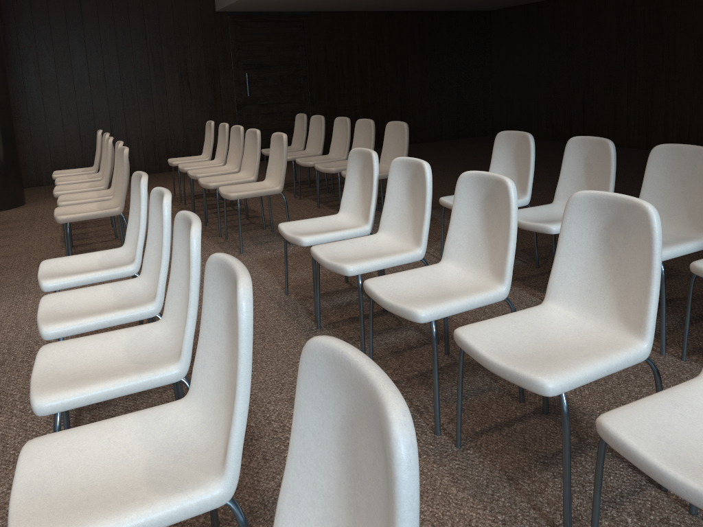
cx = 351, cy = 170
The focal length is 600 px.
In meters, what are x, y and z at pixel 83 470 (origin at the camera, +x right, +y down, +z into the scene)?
(-0.63, 0.70, 1.40)

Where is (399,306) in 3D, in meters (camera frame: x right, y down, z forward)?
(0.18, 0.51, 2.27)

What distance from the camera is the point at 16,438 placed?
92.8 inches

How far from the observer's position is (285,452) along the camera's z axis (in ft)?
7.12

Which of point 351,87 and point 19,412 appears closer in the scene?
point 19,412

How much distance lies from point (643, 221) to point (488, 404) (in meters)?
1.01

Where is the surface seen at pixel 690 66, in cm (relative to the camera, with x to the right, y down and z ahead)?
(466, -143, 827)

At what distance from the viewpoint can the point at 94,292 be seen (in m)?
2.60

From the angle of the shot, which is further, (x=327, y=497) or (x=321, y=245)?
(x=321, y=245)

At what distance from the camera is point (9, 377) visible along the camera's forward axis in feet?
9.39

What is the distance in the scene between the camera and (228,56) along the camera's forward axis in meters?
9.69

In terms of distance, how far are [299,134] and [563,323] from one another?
594 centimetres

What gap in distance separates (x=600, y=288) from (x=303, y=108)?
862 centimetres

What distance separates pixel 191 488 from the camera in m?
1.29

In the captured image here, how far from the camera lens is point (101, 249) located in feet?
16.7

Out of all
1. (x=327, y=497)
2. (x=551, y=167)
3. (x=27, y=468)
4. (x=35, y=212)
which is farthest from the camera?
(x=551, y=167)

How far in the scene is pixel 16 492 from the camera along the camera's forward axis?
1.33 metres

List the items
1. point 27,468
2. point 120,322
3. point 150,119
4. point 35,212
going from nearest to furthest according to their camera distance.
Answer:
point 27,468, point 120,322, point 35,212, point 150,119

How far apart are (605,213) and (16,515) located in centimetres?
183

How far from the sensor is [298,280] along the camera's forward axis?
4012 millimetres

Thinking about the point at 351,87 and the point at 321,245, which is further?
the point at 351,87

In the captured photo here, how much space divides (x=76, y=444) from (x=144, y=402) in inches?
45.3

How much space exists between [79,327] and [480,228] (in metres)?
1.65
